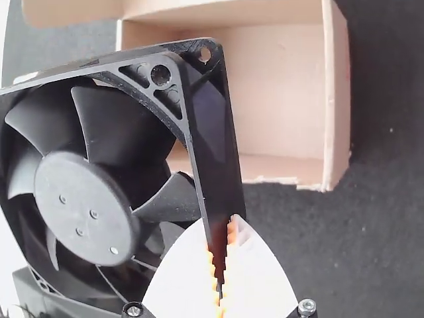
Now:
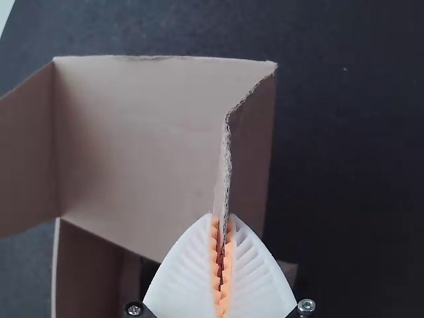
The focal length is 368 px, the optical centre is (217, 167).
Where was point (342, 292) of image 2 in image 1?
[393, 43]
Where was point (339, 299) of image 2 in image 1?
[393, 50]
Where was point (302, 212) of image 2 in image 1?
out of view
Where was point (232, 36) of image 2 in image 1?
out of view
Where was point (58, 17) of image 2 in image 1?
out of view
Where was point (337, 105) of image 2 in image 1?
out of view
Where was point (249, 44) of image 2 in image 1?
out of view
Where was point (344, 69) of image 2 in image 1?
out of view
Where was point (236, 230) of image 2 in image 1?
moved
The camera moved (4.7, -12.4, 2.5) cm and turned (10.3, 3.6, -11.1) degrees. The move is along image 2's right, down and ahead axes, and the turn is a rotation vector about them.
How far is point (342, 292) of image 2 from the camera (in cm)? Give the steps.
Match in image 1: (393, 43)
Lens distortion: too large to triangulate
Depth ≈ 25.2 cm
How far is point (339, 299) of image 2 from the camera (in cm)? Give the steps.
Match in image 1: (393, 50)
Lens distortion: too large to triangulate
Depth ≈ 25.2 cm
